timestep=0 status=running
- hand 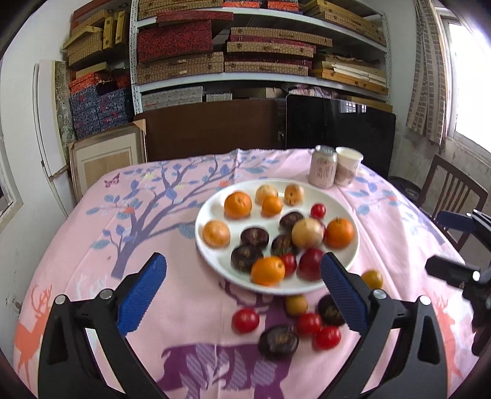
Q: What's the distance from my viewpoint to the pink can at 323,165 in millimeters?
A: 398 mm
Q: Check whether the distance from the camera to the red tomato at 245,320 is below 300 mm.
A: Yep
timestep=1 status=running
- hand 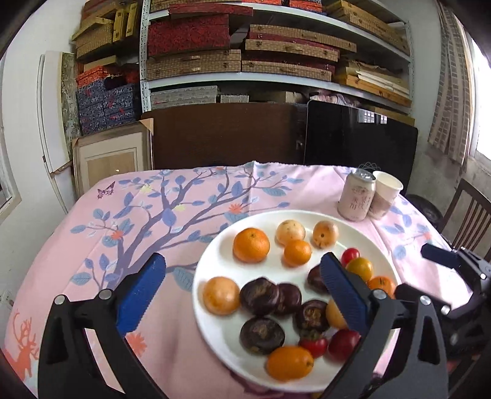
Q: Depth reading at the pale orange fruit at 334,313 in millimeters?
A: 131 mm
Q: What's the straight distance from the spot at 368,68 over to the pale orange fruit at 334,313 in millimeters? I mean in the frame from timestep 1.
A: 1526 mm
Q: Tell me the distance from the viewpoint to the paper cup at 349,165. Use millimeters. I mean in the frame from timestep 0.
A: 393 mm
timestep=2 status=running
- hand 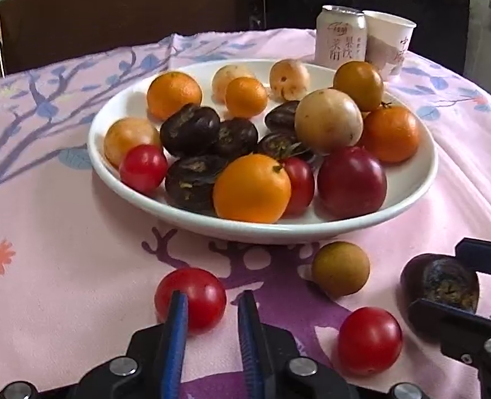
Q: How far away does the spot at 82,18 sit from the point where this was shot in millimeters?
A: 893 mm
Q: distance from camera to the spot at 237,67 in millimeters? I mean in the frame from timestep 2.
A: 312 mm
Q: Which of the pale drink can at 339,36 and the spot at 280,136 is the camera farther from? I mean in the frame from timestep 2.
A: The pale drink can at 339,36
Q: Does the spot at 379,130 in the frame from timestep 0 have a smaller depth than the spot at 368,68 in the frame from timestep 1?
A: Nope
